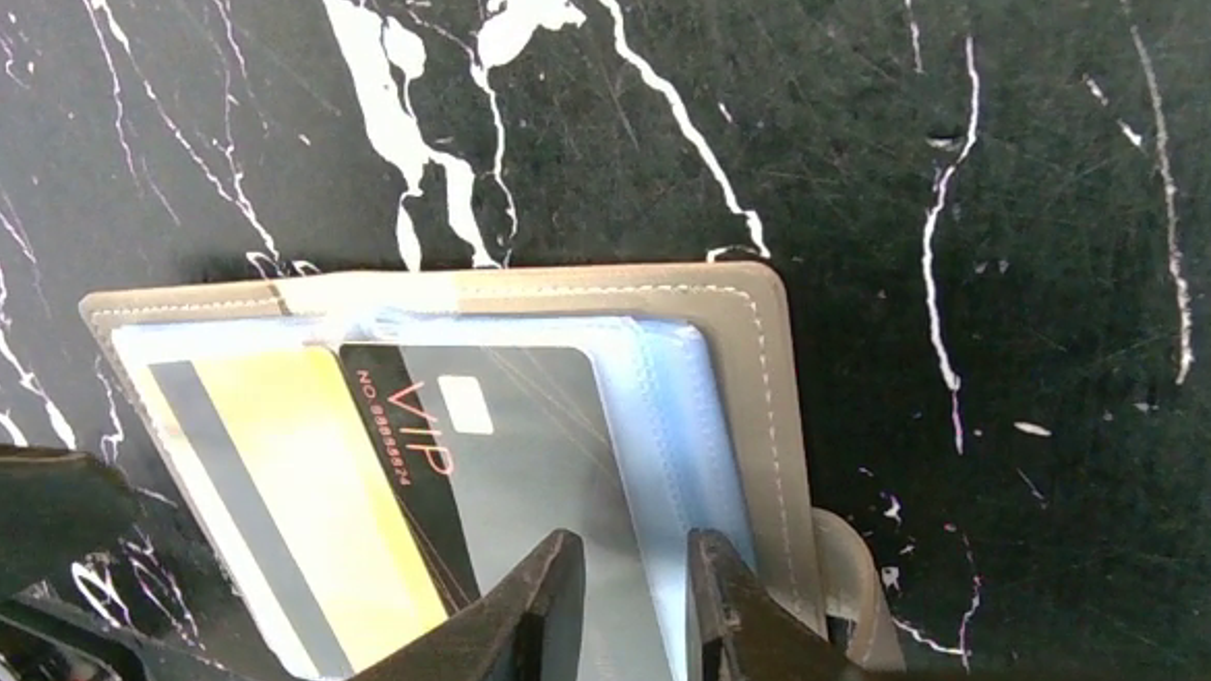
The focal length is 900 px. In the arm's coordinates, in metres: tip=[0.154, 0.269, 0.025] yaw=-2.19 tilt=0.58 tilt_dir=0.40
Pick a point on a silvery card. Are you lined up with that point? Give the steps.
Silvery card: pixel (533, 456)
Going straight down, the gripper lands at: (649, 527)
Offset right in the image ≈ -0.022 m
Offset up in the image ≈ 0.008 m
Image right, in the arm's axes = (cos(yaw), sin(yaw)) = (cos(-2.19), sin(-2.19)) = (-0.580, -0.814)
Image up, in the arm's axes = (-sin(yaw), cos(yaw)) = (0.814, -0.580)
Move = offset right × image right + offset up × image up = -0.022 × (-0.580, -0.814) + 0.008 × (0.814, -0.580) = (0.019, 0.013) m
Target = tip + move = (0.154, 0.269) + (0.019, 0.013) = (0.173, 0.282) m
Distance to move = √(0.019² + 0.013²) = 0.023 m
Lined up (within 0.02 m)? 0.023 ≥ 0.02, so no
